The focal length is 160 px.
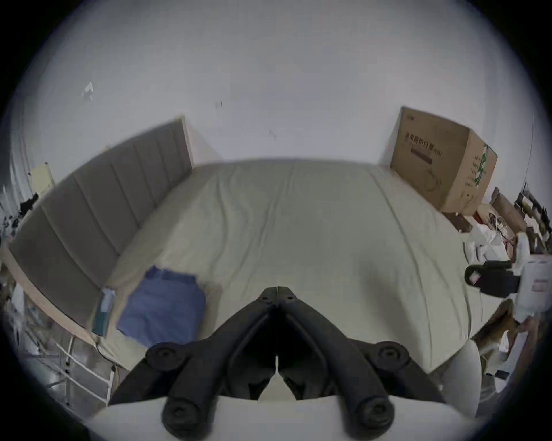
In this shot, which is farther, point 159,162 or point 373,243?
point 159,162

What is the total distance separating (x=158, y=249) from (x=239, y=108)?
895 mm

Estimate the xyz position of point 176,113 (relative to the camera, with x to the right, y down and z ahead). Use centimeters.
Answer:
(-66.9, -72.5, 80.5)

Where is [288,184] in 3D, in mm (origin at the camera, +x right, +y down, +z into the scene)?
(56, -172, 757)

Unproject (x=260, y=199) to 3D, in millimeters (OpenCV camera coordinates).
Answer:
(-63, -88, 661)

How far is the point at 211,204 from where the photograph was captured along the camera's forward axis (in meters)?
0.648

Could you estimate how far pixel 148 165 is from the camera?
58.2 cm

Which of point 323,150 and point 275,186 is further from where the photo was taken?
point 323,150

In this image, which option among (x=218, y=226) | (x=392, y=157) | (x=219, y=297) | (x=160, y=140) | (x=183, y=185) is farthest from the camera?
(x=392, y=157)

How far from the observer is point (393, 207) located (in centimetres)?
61.0

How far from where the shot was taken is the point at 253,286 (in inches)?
14.56

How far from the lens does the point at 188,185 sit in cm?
81.0

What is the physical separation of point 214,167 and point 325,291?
98.2 centimetres

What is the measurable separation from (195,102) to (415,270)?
54.07 inches

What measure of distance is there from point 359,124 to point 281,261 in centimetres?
104.5

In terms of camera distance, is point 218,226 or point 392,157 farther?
point 392,157

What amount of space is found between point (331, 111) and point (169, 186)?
3.489ft

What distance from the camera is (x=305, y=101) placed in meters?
0.816

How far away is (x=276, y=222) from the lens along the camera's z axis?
54.9 cm

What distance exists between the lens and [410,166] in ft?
2.695

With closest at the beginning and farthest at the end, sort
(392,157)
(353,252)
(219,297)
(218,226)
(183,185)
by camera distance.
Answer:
(219,297) < (353,252) < (218,226) < (183,185) < (392,157)

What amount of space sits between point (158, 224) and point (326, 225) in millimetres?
651

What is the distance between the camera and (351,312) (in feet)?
0.998
